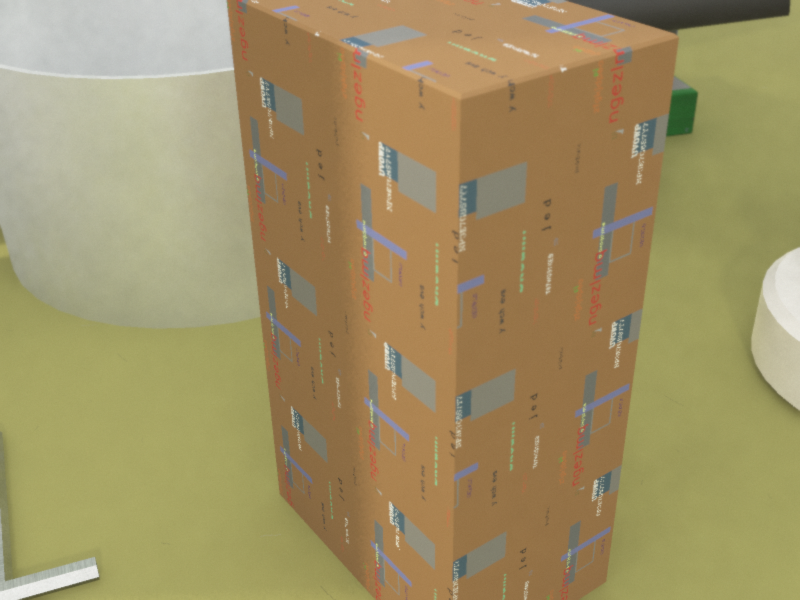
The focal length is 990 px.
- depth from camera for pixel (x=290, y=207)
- 0.265 m
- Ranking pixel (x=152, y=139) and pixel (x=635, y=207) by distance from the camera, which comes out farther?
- pixel (x=152, y=139)
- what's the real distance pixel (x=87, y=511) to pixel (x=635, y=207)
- 0.217 m
